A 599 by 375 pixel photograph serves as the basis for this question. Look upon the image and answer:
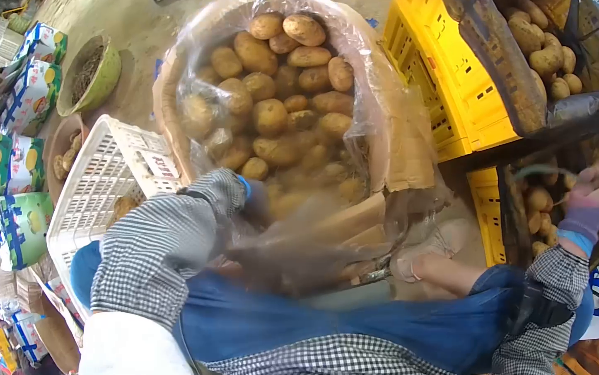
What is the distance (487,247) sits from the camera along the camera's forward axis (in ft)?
1.891

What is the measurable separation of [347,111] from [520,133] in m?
0.358

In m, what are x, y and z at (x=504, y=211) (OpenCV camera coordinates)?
(0.466, 0.048, 0.442)

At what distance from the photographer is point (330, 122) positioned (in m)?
0.535

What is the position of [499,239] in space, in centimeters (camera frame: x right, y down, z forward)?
(54.2, 13.2, 52.5)

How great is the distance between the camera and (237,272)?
45.2 cm

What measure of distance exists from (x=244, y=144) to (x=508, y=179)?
0.600 m

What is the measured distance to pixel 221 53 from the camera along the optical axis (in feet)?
1.649

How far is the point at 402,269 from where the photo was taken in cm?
56.9

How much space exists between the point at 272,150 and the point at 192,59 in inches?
11.02

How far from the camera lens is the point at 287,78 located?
583 mm

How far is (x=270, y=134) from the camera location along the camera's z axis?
553 millimetres

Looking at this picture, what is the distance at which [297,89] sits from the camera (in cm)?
60.1

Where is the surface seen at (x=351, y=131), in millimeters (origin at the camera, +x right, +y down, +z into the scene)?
(99, -109, 475)

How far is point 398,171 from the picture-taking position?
40.7cm

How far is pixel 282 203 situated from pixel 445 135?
1.284 ft

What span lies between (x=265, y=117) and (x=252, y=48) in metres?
0.172
